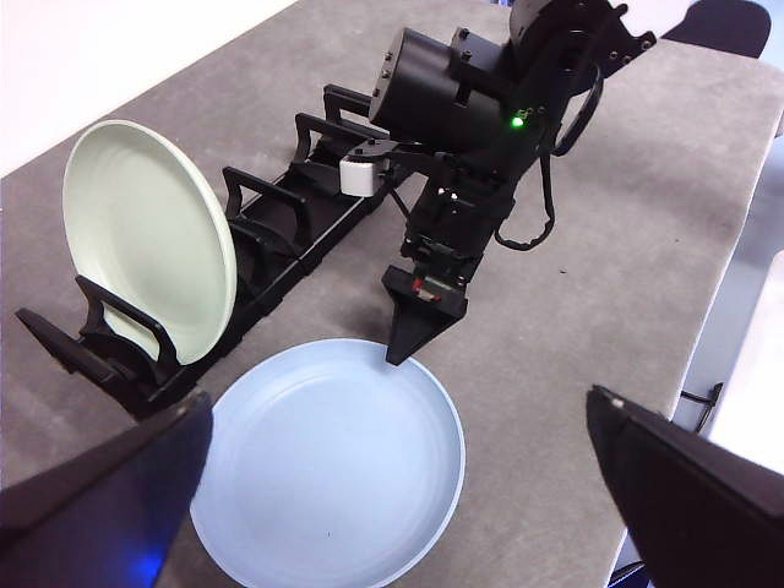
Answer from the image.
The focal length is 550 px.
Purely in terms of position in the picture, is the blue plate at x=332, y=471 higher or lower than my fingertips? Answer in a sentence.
In the picture, the blue plate at x=332, y=471 appears lower than the fingertips.
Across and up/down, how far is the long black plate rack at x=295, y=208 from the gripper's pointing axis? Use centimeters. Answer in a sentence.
The sideways and vertical offset from the gripper's axis to the long black plate rack at x=295, y=208 is 10.0 centimeters to the left and 3.6 centimeters down.
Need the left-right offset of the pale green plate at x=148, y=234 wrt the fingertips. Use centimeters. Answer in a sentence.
The lateral shift required before the jaws line up with the pale green plate at x=148, y=234 is 21.3 centimeters to the left.
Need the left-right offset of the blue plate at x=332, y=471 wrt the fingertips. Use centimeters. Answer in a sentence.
The lateral shift required before the jaws line up with the blue plate at x=332, y=471 is 5.2 centimeters to the left.
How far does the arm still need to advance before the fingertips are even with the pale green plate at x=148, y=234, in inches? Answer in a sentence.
Looking down the gripper's axis, the fingertips are behind the pale green plate at x=148, y=234 by 13.5 inches.
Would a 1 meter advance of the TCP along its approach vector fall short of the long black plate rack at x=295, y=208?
No
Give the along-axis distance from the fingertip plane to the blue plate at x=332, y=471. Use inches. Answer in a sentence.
The approach-axis offset between the TCP and the blue plate at x=332, y=471 is 9.2 inches.
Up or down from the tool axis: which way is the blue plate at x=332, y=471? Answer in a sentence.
In the end effector's frame, pointing straight at the blue plate at x=332, y=471 requires the gripper to move down.
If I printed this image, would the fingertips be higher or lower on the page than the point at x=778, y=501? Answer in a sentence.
In the image, the fingertips appear higher than the point at x=778, y=501.
